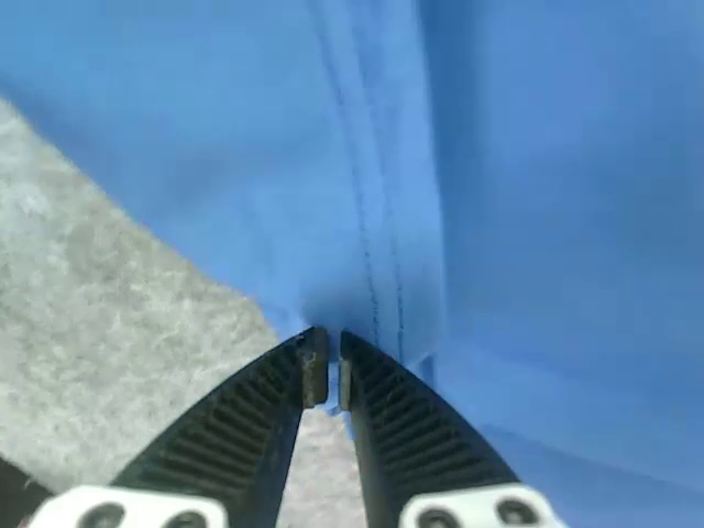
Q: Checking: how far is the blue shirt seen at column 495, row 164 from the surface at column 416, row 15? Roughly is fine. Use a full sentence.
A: The real-world distance between the blue shirt seen at column 495, row 164 and the surface at column 416, row 15 is approximately 4 centimetres.
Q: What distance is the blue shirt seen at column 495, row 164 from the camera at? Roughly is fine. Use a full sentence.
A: The z-distance from the camera to the blue shirt seen at column 495, row 164 is 12 centimetres.
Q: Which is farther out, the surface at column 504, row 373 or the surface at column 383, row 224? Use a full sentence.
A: Of the surface at column 504, row 373 and the surface at column 383, row 224, the camera is farther from the surface at column 504, row 373.
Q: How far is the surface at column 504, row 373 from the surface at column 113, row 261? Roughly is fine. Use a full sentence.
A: distance from the surface at column 504, row 373 to the surface at column 113, row 261 is roughly 12 centimetres
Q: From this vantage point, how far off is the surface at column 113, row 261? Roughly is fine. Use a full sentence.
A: The range from the camera to the surface at column 113, row 261 is 15 centimetres.
